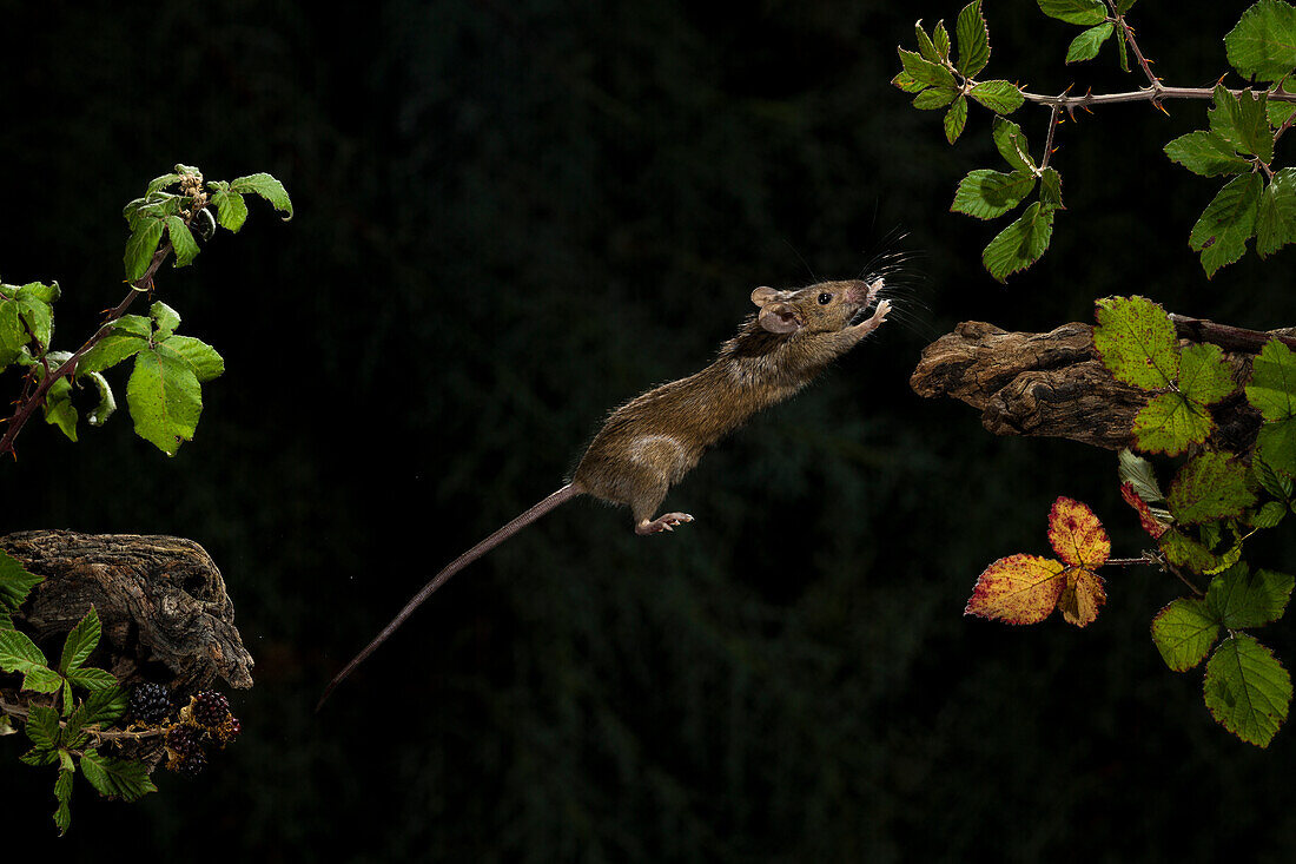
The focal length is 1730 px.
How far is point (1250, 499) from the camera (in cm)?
41.9
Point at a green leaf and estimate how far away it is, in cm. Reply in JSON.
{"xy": [164, 398], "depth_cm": 42.3}
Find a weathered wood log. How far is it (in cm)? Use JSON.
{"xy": [1071, 381], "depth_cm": 46.1}
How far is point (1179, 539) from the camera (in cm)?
42.8
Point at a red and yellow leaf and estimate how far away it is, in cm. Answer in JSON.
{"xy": [1018, 589], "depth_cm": 43.9}
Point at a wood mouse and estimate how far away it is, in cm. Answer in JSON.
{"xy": [692, 416], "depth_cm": 47.1}
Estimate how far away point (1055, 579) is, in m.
0.440
